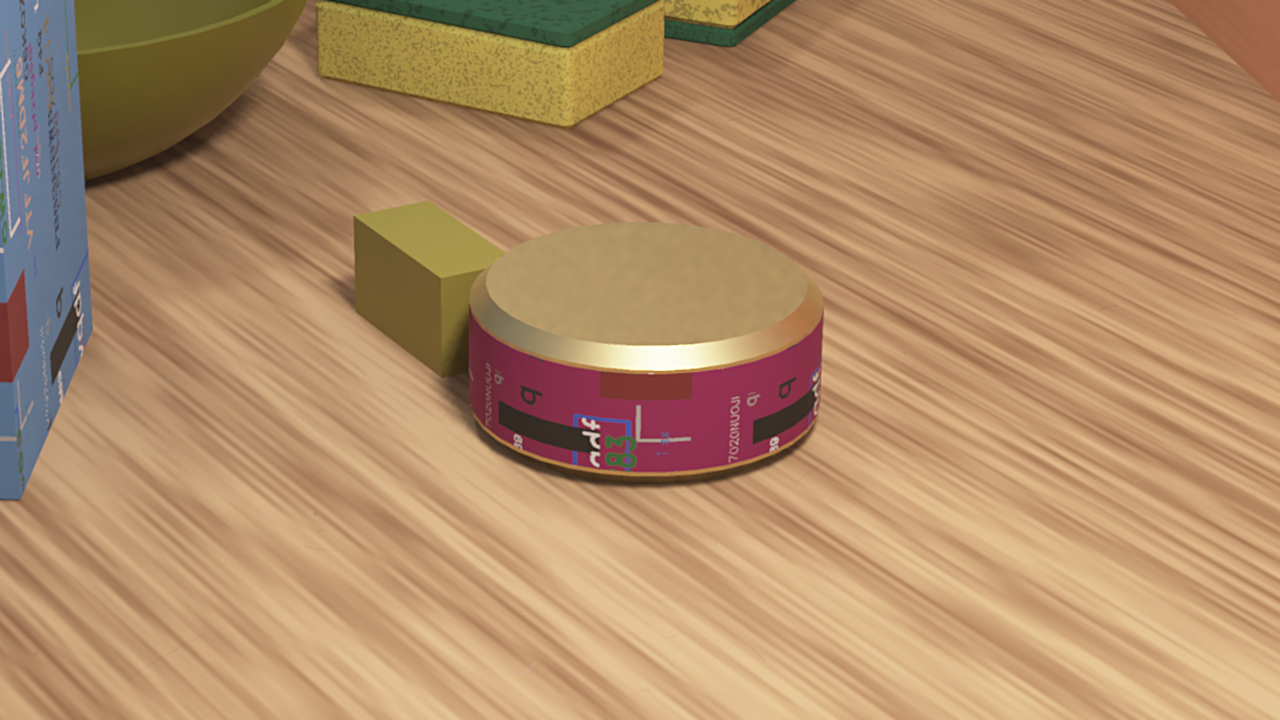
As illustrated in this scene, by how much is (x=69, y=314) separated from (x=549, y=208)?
167 mm

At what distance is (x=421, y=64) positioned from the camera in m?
0.987

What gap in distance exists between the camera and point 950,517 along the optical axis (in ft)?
2.430

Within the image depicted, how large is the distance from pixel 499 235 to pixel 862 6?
0.238 metres

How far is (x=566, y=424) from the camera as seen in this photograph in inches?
29.43

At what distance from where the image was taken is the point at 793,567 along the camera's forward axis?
71.7cm

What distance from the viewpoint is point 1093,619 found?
69.7 cm

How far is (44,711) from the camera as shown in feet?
2.149

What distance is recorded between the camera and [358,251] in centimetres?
83.4

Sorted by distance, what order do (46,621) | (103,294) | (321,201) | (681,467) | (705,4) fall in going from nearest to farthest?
(46,621), (681,467), (103,294), (321,201), (705,4)

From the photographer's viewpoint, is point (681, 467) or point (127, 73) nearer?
point (681, 467)

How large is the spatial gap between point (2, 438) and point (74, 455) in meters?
0.032

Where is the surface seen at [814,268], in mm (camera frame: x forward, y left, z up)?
(875, -47, 25)

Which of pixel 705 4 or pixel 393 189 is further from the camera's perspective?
pixel 705 4

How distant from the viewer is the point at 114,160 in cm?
90.7

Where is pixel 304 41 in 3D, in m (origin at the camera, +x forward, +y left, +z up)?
(1.043, 0.108, 0.103)

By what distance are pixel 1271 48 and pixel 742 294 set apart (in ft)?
1.003

